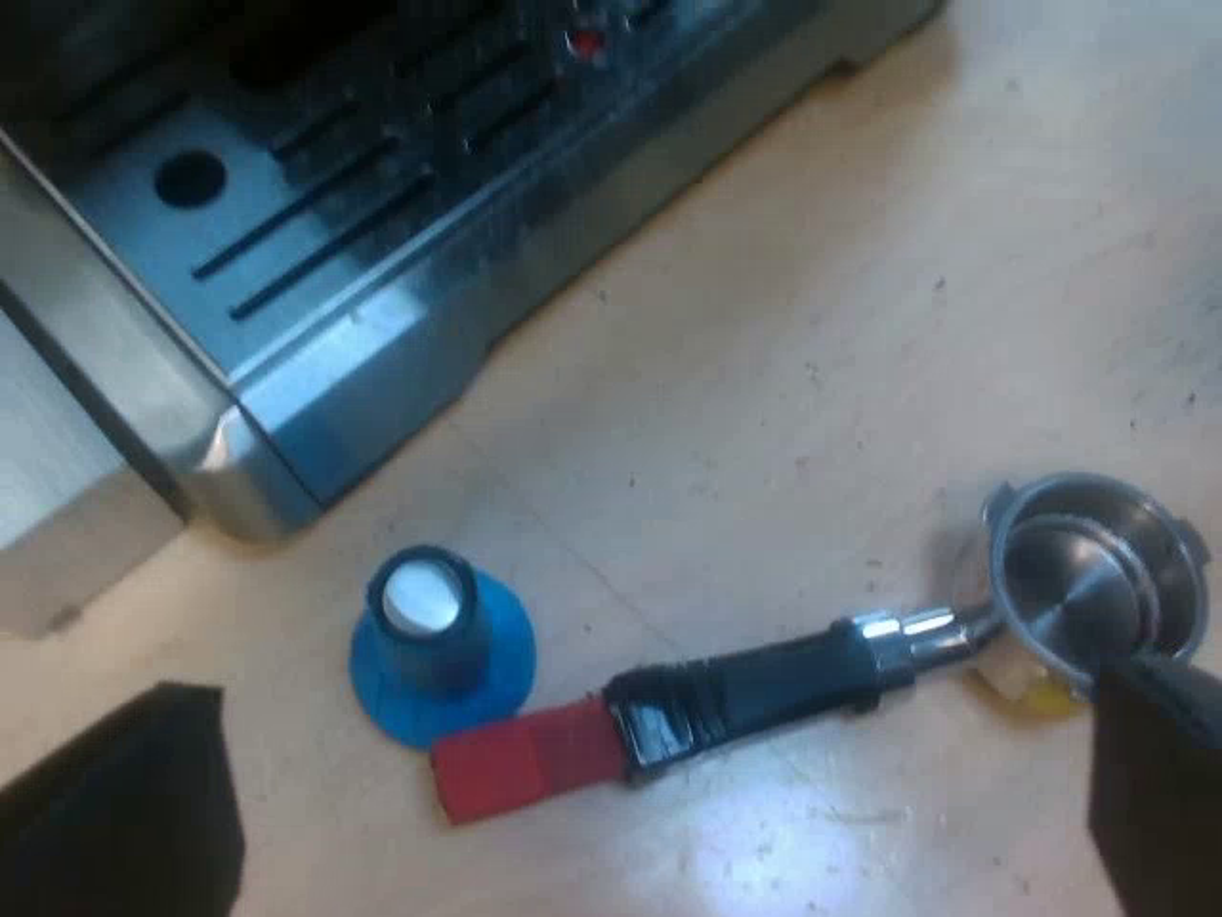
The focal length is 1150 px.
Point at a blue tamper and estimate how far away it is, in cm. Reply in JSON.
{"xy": [443, 639], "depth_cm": 25.9}
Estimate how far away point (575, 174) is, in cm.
31.8
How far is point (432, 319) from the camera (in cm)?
30.6
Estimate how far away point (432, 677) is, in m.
0.281
